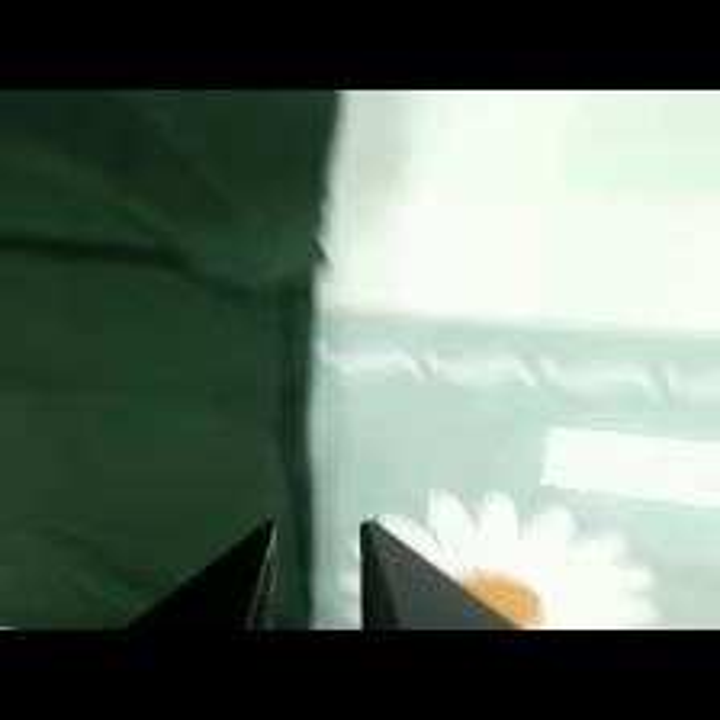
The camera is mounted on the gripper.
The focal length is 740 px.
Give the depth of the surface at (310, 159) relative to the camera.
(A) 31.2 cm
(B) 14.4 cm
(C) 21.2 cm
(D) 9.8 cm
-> (C) 21.2 cm
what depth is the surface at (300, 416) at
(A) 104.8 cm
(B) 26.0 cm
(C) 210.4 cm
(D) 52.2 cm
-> (B) 26.0 cm
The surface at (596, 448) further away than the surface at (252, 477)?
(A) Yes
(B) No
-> (B) No
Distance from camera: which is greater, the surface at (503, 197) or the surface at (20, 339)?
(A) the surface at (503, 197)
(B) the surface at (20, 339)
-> (B) the surface at (20, 339)
